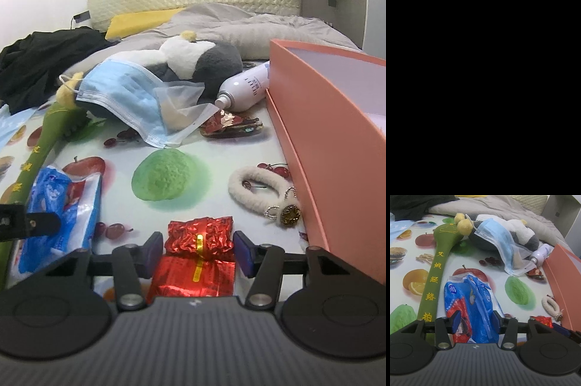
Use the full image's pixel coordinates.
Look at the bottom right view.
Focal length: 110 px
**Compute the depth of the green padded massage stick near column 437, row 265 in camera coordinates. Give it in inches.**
8.1 in

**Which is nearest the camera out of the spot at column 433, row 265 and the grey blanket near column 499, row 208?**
the spot at column 433, row 265

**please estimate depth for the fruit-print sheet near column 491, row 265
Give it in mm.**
308 mm

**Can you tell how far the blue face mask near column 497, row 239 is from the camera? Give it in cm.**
25.2 cm

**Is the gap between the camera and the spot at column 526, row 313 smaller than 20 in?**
yes

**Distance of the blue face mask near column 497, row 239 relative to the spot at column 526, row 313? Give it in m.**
0.192 m

